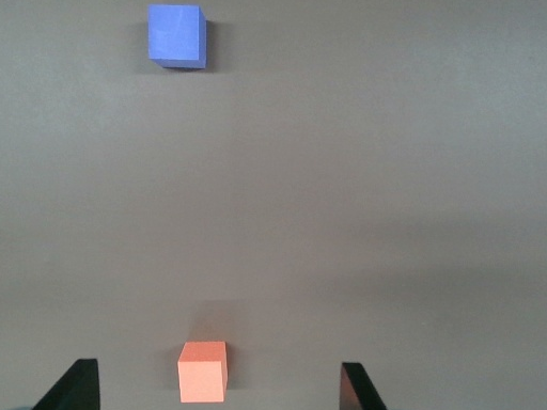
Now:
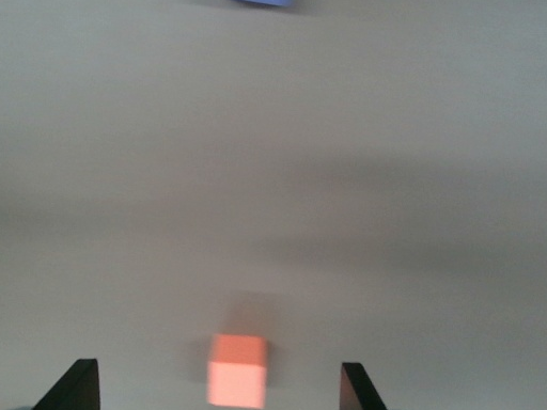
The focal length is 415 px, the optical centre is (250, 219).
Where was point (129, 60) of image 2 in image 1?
[92, 119]
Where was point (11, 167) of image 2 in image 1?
[5, 212]
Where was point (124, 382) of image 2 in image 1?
[108, 396]
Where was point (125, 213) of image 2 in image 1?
[98, 241]
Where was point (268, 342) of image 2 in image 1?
[229, 345]
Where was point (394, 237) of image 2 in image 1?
[322, 241]
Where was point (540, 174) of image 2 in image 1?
[432, 176]
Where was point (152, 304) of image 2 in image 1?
[126, 320]
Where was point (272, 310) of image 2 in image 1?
[229, 315]
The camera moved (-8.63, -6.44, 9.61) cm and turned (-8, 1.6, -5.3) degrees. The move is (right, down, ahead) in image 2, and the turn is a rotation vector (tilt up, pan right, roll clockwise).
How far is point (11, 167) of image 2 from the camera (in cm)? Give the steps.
Same point in image 1: (5, 212)
Lens distortion: small
Without the rotation = (5, 212) rotated by (8, -1.6, 5.3) degrees = (-11, 129)
Shift in y = 129 − 167 = -38 px
Pixels from centre = 129 − 219 = -90 px
Depth = (focal length × move down − pixels from centre × move ahead) ÷ shift = (415 × (-6.44) − (-90) × 9.61) ÷ (-38) = (-2672.6 − (-864.9)) ÷ (-38) = -1807.7 ÷ (-38) = 47.6 cm
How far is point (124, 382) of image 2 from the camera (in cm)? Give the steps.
Same point in image 1: (108, 396)
Lens distortion: small
Without the rotation = (108, 396) rotated by (8, -1.6, 5.3) degrees = (89, 319)
Shift in y = 319 − 382 = -63 px
Pixels from centre = 319 − 219 = 100 px
Depth = (focal length × move down − pixels from centre × move ahead) ÷ shift = (415 × (-6.44) − 100 × 9.61) ÷ (-63) = (-2672.6 − 961) ÷ (-63) = -3633.6 ÷ (-63) = 57.7 cm
